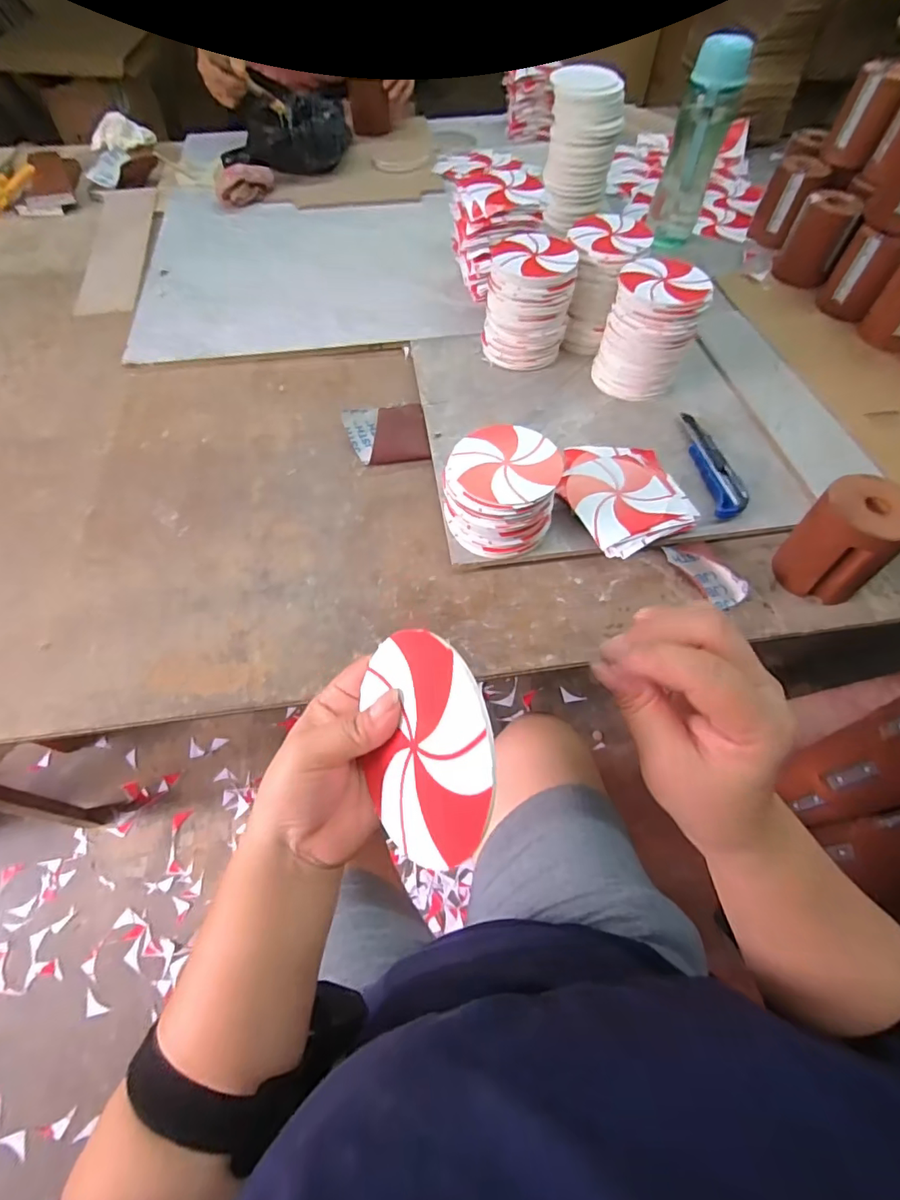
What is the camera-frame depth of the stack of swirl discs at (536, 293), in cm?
66.3
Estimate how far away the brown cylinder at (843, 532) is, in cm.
48.9
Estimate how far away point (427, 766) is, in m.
0.225
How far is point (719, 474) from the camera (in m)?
0.577
